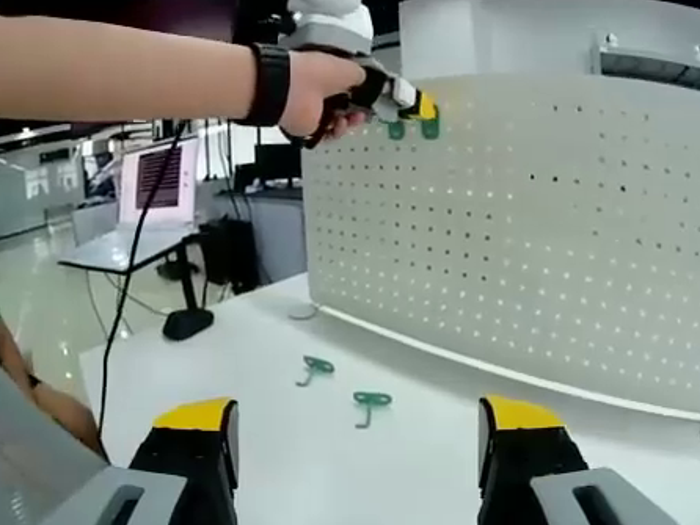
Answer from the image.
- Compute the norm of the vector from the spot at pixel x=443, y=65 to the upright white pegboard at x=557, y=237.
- approx 261.0cm
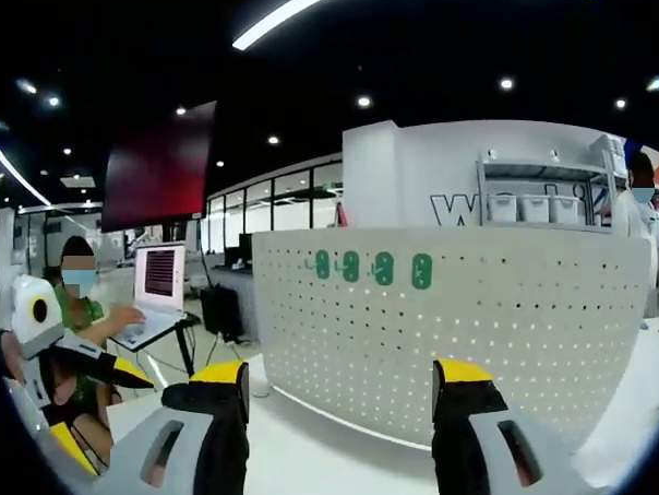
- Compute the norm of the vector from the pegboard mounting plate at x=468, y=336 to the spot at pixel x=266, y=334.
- approx 39.4cm
